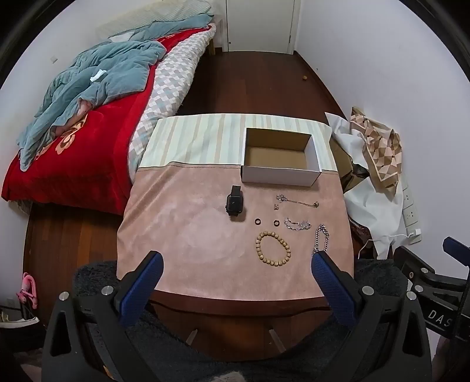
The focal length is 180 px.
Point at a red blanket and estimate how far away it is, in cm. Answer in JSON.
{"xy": [82, 170], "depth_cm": 45.3}
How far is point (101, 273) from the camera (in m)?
0.32
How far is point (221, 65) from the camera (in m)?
1.56
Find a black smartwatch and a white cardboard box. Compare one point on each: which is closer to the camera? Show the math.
Black smartwatch: pixel (234, 207), depth ≈ 36.9 cm
White cardboard box: pixel (276, 157), depth ≈ 47.2 cm
Comparison: 36.9 < 47.2
Closer: black smartwatch
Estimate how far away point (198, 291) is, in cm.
33.7
